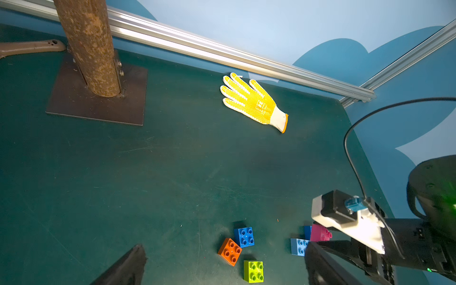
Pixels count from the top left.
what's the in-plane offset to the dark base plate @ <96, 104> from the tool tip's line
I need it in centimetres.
Left 24.0 cm, up 2.6 cm
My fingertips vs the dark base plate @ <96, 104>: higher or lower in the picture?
Lower
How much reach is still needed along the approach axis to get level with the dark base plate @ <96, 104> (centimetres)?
23.9 cm
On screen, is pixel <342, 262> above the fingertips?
No
